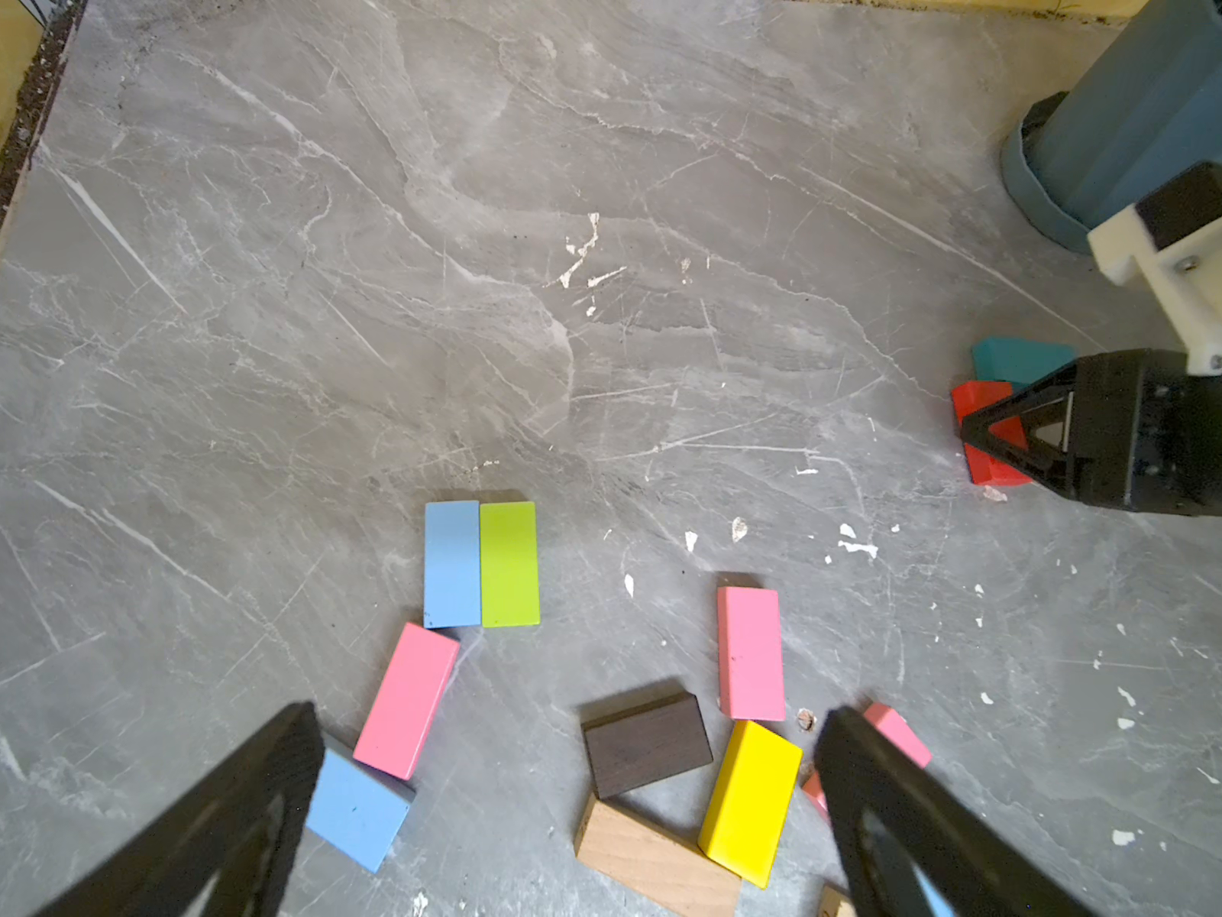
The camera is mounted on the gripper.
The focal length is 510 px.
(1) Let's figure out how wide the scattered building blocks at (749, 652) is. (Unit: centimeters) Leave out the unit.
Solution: 3.3
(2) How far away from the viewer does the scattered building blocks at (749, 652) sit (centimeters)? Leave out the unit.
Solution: 26.7
